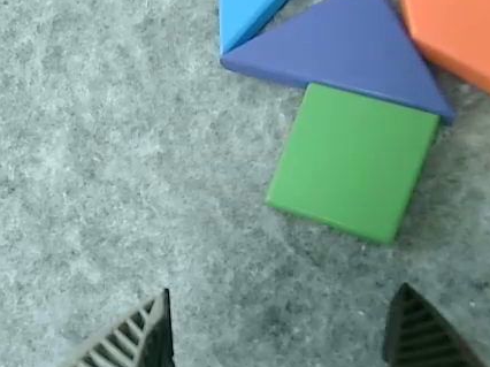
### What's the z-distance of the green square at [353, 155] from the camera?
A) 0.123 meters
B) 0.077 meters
A

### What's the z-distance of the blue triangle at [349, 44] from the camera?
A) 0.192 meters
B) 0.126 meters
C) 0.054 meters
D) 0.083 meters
B

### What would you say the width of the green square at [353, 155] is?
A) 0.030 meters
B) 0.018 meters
A

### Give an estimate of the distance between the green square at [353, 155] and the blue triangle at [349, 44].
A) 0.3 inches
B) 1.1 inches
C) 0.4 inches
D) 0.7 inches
B

